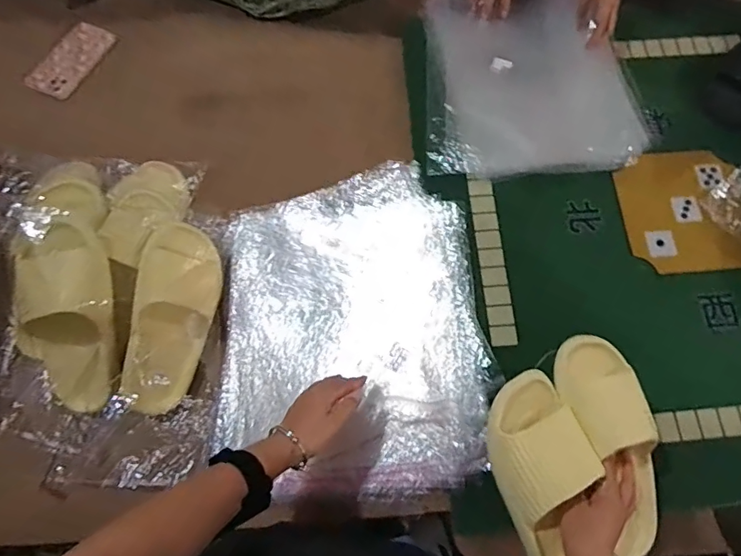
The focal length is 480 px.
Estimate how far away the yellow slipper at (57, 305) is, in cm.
61.0
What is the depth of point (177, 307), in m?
0.613
